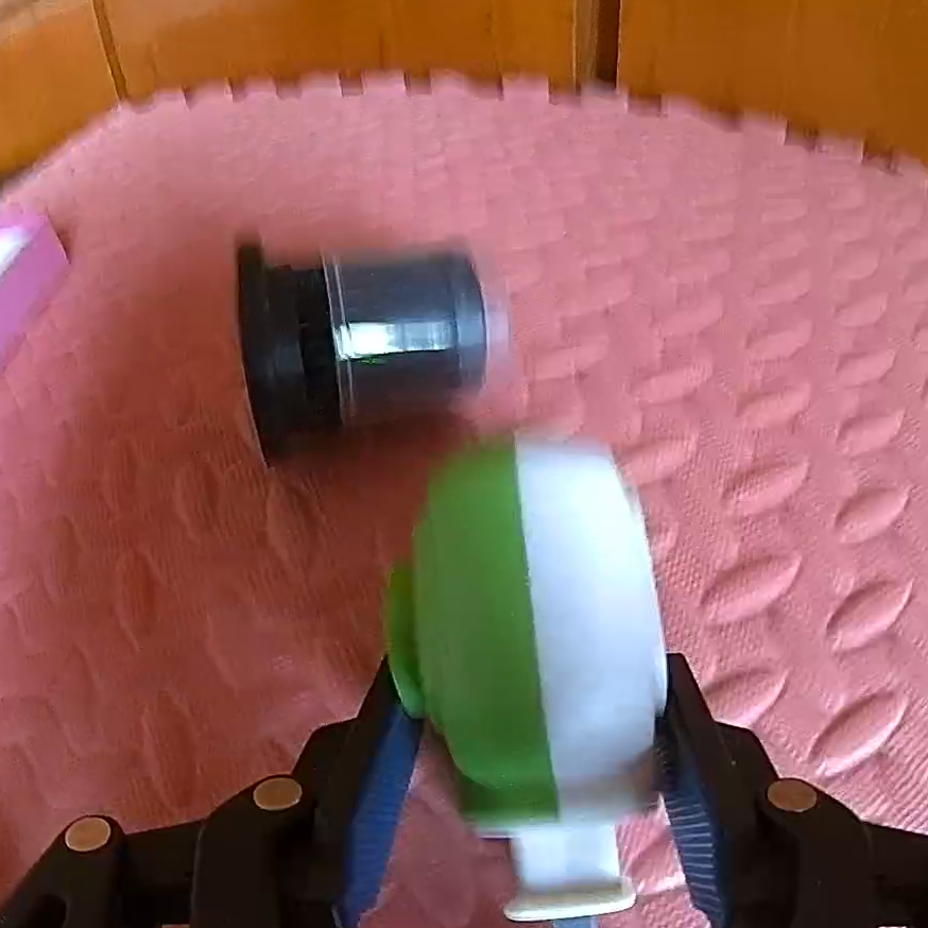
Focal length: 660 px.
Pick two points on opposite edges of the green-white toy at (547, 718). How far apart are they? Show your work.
Physical span ≈ 3.2 cm
Endpoints: (441, 734), (664, 701)
Span in pixels = √((664 - 441)² + (734 - 701)²) = 225 px
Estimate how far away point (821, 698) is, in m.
0.13
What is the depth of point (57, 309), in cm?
21.4
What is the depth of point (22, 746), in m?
0.12
